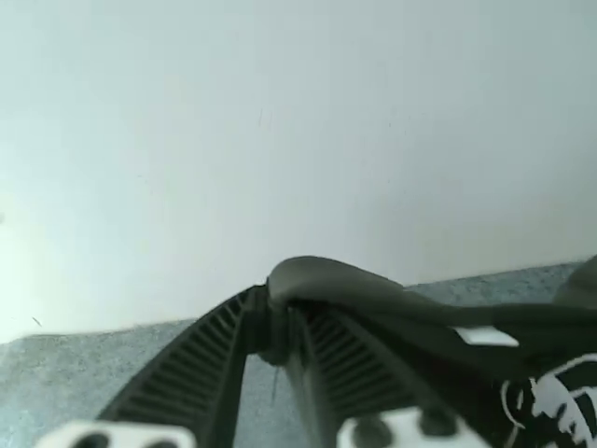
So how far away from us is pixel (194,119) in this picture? 0.326 m
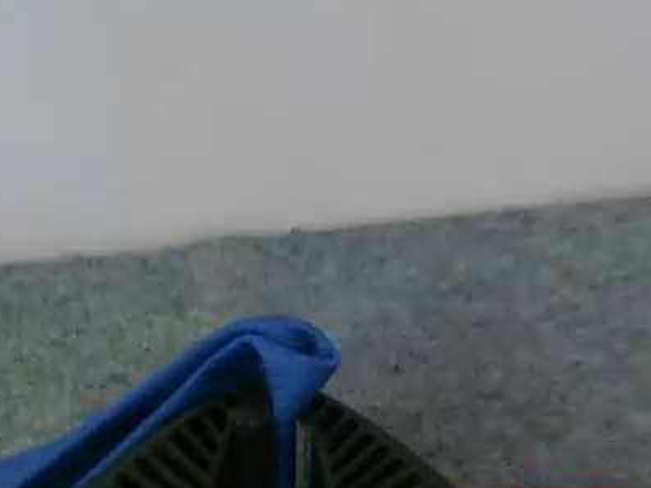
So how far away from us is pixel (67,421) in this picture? 0.385 m
